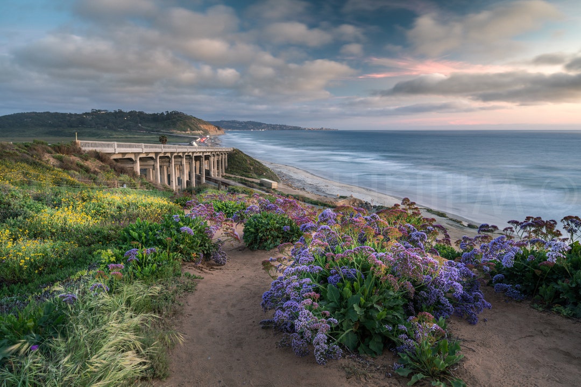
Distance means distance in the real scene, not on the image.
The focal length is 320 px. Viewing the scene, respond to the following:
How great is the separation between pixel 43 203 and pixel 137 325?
925cm

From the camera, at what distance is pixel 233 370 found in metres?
3.77

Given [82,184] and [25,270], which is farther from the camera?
[82,184]

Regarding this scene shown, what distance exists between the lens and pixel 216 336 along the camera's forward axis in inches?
176

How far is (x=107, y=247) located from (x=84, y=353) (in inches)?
172

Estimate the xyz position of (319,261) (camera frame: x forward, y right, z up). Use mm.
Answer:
(4824, 432, -1022)

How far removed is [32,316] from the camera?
3.65 meters

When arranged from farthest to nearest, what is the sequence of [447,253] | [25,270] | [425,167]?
[425,167] → [447,253] → [25,270]

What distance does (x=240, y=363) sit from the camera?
12.8 ft

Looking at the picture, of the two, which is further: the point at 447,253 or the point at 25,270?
the point at 447,253

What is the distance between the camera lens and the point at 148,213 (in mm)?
10367

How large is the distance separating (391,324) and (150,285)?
381cm

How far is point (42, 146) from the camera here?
2209 centimetres

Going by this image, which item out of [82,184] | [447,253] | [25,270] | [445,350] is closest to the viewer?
[445,350]

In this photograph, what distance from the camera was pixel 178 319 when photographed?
4801mm

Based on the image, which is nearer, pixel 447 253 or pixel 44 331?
pixel 44 331

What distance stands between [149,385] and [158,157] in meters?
29.2

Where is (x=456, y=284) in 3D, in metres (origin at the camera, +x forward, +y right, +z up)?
(4.32, 2.24, -1.22)

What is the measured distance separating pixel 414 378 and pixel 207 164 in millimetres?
53961

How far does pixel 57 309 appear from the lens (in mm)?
3871

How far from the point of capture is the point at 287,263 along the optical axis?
6.43 metres

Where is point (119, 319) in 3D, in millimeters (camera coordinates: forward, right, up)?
(3801, -2026, -1492)

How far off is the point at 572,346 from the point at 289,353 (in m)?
3.52
